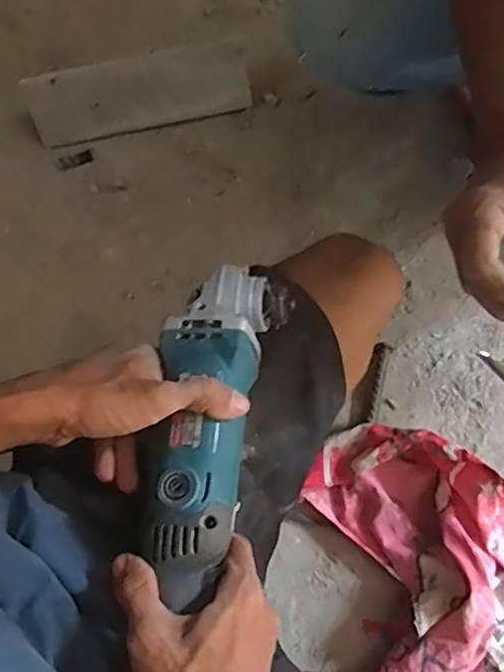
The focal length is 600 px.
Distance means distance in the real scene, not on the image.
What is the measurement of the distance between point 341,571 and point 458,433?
22.0cm

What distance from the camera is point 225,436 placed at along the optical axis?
40.7 cm

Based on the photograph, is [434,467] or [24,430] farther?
[434,467]

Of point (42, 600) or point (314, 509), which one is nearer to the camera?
point (42, 600)

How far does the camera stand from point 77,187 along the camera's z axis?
914mm

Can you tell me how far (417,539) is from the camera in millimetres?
665

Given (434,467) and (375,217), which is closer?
(434,467)

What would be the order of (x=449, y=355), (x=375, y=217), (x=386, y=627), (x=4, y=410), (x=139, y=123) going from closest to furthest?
(x=4, y=410) < (x=386, y=627) < (x=449, y=355) < (x=375, y=217) < (x=139, y=123)

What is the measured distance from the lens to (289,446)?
1.682ft

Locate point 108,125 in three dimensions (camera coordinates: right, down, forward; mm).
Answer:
(-214, -314, 937)

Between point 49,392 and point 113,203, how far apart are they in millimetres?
583

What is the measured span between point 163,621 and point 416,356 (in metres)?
0.524

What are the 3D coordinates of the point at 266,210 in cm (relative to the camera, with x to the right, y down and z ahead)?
(2.1, -17.7, 87.4)

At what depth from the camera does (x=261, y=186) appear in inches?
35.13

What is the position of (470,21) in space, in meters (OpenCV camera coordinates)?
(0.175, -0.250, 0.487)

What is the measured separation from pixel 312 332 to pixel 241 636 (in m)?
0.262

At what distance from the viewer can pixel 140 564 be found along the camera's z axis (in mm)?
373

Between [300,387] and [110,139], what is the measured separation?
602 mm

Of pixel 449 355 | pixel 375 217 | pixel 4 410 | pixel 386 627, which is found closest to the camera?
pixel 4 410

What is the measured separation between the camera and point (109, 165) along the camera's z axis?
3.042 ft

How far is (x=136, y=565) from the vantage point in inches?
14.68

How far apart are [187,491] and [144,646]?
0.300 feet

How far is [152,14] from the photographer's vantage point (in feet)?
3.443
